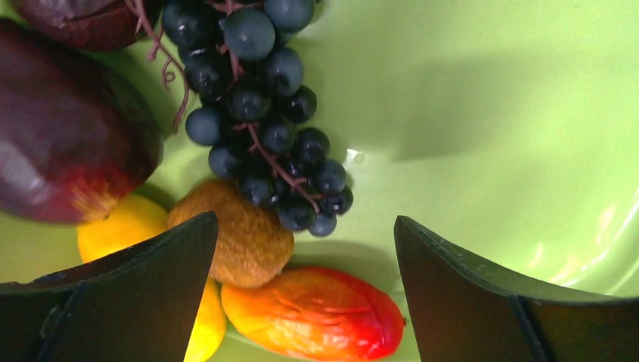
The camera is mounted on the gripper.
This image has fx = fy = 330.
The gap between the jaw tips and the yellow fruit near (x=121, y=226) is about 9.9 centimeters.
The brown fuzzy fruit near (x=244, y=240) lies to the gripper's left.
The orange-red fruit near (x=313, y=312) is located 6.7 centimeters from the end effector's fingertips.
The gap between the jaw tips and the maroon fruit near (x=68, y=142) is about 9.7 centimeters.
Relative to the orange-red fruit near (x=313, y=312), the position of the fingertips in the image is higher.
